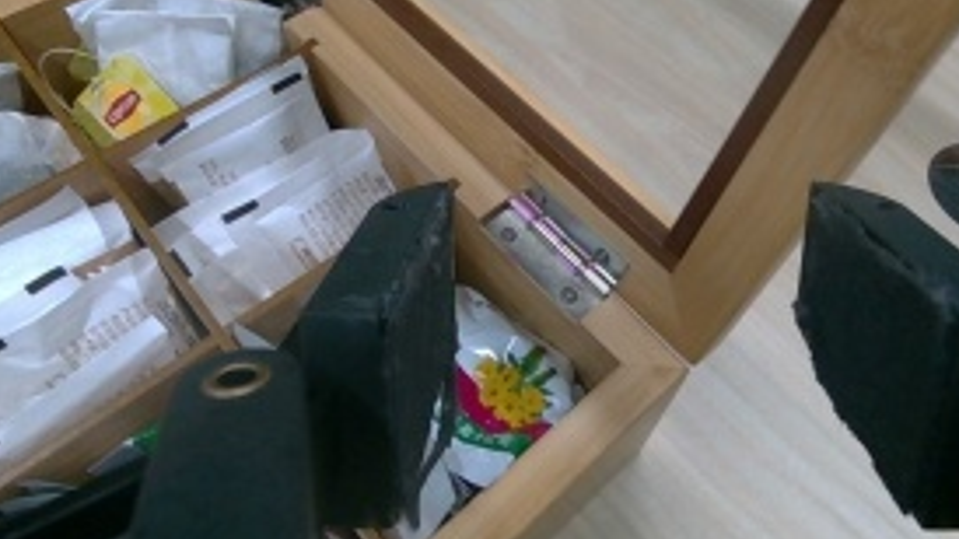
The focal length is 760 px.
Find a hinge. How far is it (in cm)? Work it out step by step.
Location: (565, 257)
Endpoints: (510, 200), (606, 296)
Span in the image = sqrt((606 - 510)^2 + (296 - 200)^2) = 136 px
True span ≈ 3.7 cm
Depth = focal length * true span / span in the image = 760 * 3.7 / 136 = 20.7 cm
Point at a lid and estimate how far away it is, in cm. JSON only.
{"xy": [659, 127], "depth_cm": 18.6}
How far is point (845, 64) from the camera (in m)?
0.138
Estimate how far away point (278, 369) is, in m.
0.067
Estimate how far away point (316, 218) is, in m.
0.220
